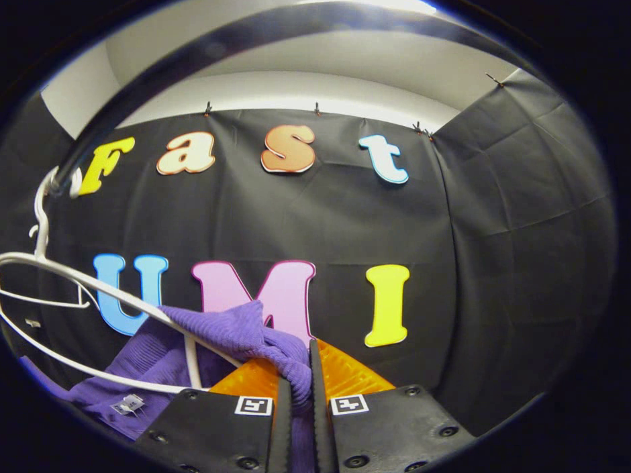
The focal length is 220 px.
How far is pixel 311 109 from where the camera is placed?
2.845ft

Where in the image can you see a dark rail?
(189,54)

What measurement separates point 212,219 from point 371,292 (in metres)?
0.514

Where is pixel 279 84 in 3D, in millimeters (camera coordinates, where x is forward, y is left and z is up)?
(1299, 256, 1400)

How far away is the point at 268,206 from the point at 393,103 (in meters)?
1.701

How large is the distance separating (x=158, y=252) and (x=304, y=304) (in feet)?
1.482

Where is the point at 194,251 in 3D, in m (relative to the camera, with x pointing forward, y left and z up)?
(0.530, 0.339, -0.048)

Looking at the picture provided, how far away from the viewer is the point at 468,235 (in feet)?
2.130

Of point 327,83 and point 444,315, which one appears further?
point 327,83

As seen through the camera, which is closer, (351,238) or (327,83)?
(351,238)

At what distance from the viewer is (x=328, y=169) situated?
0.693 meters

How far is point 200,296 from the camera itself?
1.608 feet

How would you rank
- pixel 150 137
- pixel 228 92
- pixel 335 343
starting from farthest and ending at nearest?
pixel 228 92
pixel 150 137
pixel 335 343

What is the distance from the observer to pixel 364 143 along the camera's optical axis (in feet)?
2.538

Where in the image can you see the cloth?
(242, 330)

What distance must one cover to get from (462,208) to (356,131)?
568 millimetres

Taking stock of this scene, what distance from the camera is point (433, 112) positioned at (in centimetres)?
155.4

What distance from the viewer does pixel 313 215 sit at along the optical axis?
628 mm

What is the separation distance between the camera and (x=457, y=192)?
2.411 feet
